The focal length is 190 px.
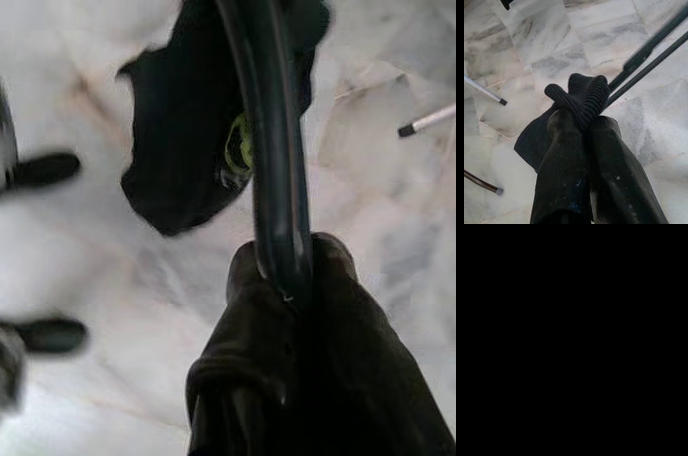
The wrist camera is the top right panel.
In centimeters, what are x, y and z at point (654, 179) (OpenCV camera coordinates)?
(26.1, 22.6, 64.1)

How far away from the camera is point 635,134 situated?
70.7 centimetres

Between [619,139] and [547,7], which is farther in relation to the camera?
[547,7]

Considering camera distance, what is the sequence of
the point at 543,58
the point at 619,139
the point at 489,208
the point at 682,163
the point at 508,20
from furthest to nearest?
the point at 508,20
the point at 543,58
the point at 489,208
the point at 682,163
the point at 619,139

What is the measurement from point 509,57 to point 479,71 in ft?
0.622

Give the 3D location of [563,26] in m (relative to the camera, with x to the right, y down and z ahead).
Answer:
(-0.067, -0.436, 0.963)

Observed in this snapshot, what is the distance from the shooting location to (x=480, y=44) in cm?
108.4

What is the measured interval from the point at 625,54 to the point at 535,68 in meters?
0.423

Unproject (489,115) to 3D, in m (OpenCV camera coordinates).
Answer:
(-0.423, 0.015, 0.904)

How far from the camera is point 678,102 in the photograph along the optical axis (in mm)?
712

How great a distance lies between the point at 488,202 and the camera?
0.770 metres

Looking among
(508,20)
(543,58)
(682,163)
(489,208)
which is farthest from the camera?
(508,20)

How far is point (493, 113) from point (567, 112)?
0.911m

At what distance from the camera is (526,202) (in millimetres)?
730

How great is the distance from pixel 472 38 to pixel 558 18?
22.06 inches

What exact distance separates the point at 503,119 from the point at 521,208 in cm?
39.3

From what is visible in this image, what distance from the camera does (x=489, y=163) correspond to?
2.699ft

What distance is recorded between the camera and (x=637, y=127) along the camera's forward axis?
714 millimetres

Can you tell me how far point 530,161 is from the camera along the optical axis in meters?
0.118

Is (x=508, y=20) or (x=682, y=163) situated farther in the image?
(x=508, y=20)

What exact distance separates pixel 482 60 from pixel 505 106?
0.349 meters

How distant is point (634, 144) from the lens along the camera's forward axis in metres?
0.697

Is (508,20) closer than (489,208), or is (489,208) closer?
(489,208)
